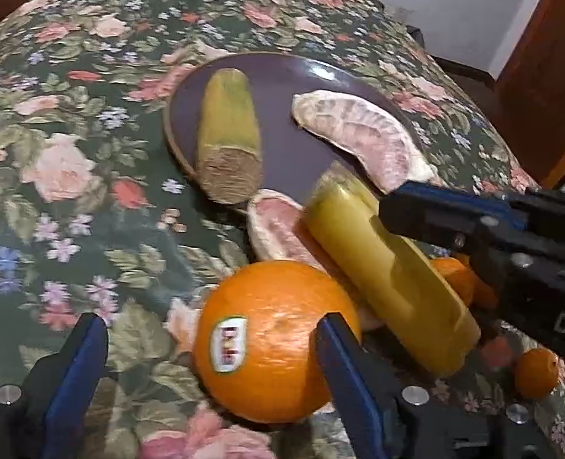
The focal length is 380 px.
Q1. Determine the distance from the plate seen at column 275, row 78 to the floral-covered table seen at column 28, row 195. (Unit: millimetres) Leave out the unit.
A1. 216

Q2. Determine the distance from the spot at pixel column 458, row 180 to the spot at pixel column 491, row 28. (Unit: millimetres) Leave out the unit.
A2. 2155

Q3. Determine the distance from the large stickered orange seen at column 268, row 343 to the spot at pixel column 177, row 283. (Unit: millimetres) Leave out the unit.
A3. 70

Q4. Determine the distance from the spot at pixel column 310, row 142 to the spot at pixel column 211, row 82. (Unit: millimetres) Leave out the unit.
A4. 84

Q5. Determine the distance from the spot at pixel column 465, row 384 to the spot at pixel column 503, row 246. (Unit: millimetres) Leave out the unit.
A5. 122

Q6. Compare the depth of the large stickered orange seen at column 268, row 343 and the plate seen at column 275, row 78. Which is farther?
A6. plate

Q7. Check: the spot at pixel column 211, row 82 nearer than 400 mm to camera? True or false?
A7. True

